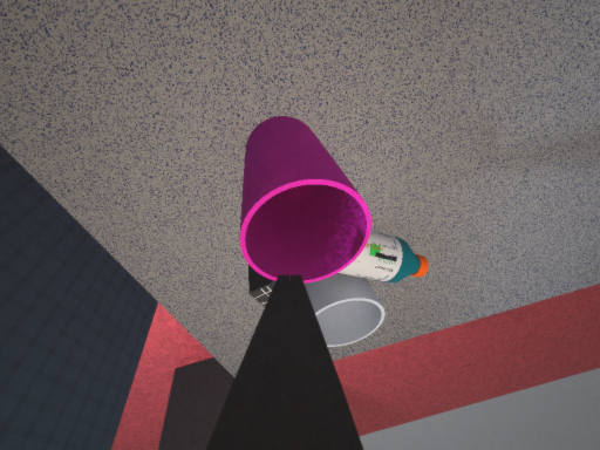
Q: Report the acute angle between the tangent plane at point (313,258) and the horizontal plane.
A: approx. 89 degrees
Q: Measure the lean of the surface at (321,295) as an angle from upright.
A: approx. 2 degrees
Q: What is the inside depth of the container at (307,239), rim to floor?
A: approx. 5.1 in
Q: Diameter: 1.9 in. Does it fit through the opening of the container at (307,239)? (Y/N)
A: Y
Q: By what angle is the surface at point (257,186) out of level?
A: approx. 89 degrees
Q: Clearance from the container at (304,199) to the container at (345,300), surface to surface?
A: approx. 5.0 in
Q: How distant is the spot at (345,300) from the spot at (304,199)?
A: approx. 5.4 in
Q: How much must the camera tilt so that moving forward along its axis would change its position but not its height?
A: approx. 52 degrees
